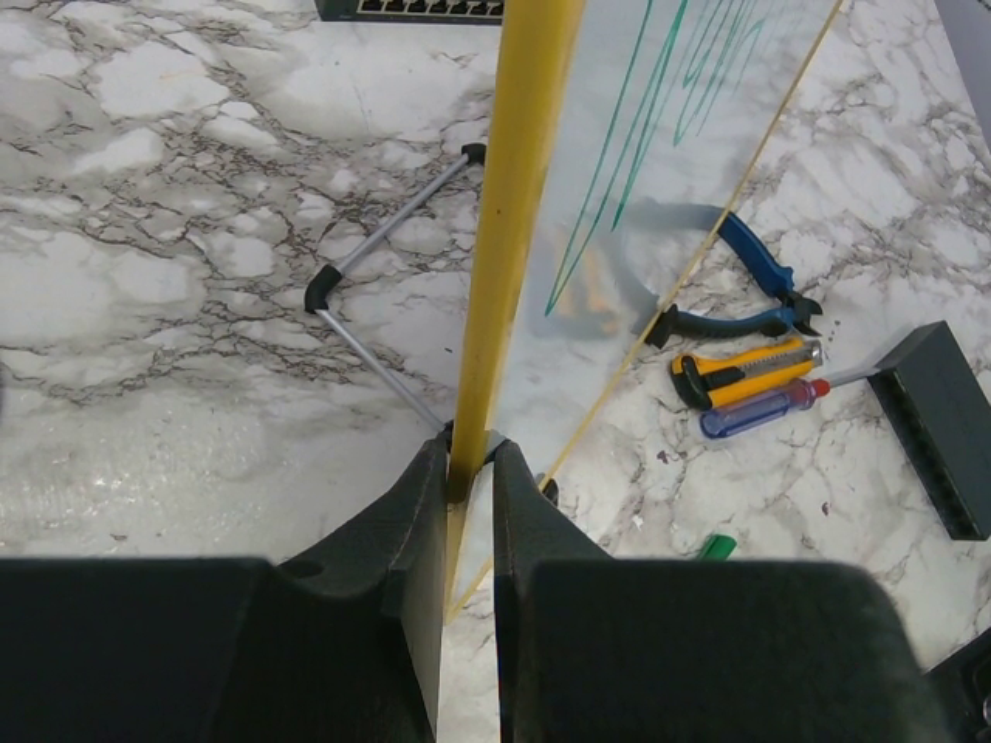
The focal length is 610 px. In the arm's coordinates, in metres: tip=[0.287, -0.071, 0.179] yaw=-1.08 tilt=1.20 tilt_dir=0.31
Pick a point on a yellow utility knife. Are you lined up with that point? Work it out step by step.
Yellow utility knife: at (706, 383)
Where the gripper would land if lowered straight down: (339, 505)
Offset right in the picture ≈ 0.224 m
Offset up in the picture ≈ 0.083 m
Picture right, in the arm's axes = (cos(yaw), sin(yaw)) = (cos(-1.08), sin(-1.08)) = (0.471, -0.882)
Picture up, in the arm's axes = (-sin(yaw), cos(yaw)) = (0.882, 0.471)
Move = offset right × picture right + offset up × picture up = 0.224 × (0.471, -0.882) + 0.083 × (0.882, 0.471) = (0.179, -0.158) m
New position = tip + move = (0.287, -0.071) + (0.179, -0.158) = (0.466, -0.229) m
Length of the move = √(0.179² + (-0.158)²) = 0.239 m
Lined up (within 0.02 m)? 0.239 ≥ 0.02, so no
